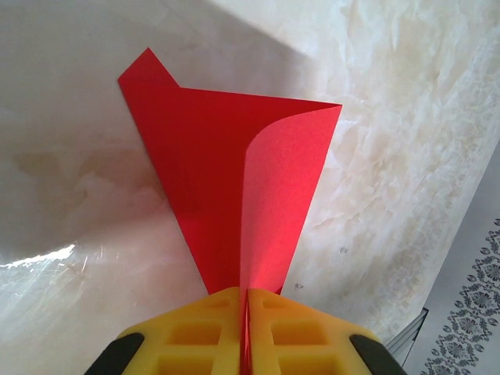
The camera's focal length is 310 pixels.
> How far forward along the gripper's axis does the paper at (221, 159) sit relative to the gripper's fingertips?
The paper at (221, 159) is 1.2 centimeters ahead.
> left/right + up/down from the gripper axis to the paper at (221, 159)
Move 0.7 centimeters left and 4.2 centimeters up.
